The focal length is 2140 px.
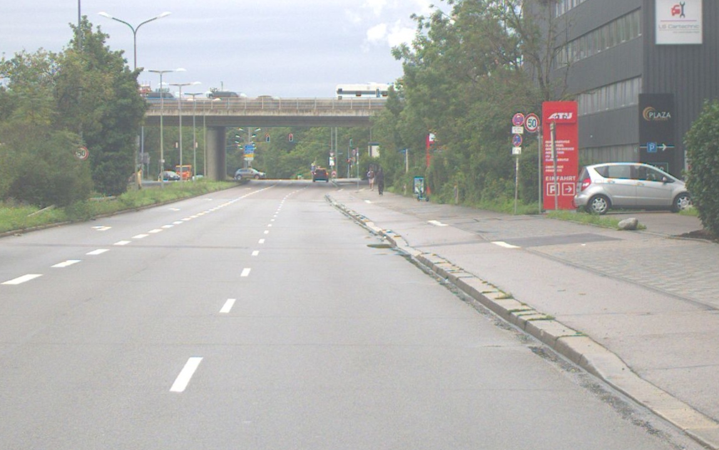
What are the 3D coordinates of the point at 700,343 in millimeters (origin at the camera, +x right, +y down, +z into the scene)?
(2734, 946, 17245)

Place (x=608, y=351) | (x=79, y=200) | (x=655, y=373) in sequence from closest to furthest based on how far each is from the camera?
(x=655, y=373)
(x=608, y=351)
(x=79, y=200)

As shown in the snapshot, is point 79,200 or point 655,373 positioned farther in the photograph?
point 79,200

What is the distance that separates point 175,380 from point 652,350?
13.4 ft

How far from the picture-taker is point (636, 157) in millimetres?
65062

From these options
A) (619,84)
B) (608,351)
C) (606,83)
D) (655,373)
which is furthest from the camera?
(619,84)

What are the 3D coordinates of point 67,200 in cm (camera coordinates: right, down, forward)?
(-904, -74, 6639)

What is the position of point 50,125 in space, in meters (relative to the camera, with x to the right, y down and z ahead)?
(-10.14, -3.25, 70.17)

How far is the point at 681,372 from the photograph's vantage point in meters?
15.7

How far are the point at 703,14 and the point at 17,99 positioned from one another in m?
23.9

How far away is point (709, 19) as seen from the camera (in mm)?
68782

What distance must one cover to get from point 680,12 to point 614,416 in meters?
56.3

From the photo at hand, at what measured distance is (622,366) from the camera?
16.7 meters

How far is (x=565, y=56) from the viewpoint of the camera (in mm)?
75249

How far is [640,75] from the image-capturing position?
7380 centimetres

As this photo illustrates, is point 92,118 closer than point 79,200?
No

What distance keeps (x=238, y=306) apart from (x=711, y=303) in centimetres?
542

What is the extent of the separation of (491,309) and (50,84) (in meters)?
48.3

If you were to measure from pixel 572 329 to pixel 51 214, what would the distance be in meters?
41.7

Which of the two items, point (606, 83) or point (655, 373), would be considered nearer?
point (655, 373)

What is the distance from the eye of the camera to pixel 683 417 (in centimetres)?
1343

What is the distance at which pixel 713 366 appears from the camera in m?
16.1

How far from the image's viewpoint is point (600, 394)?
49.2 feet
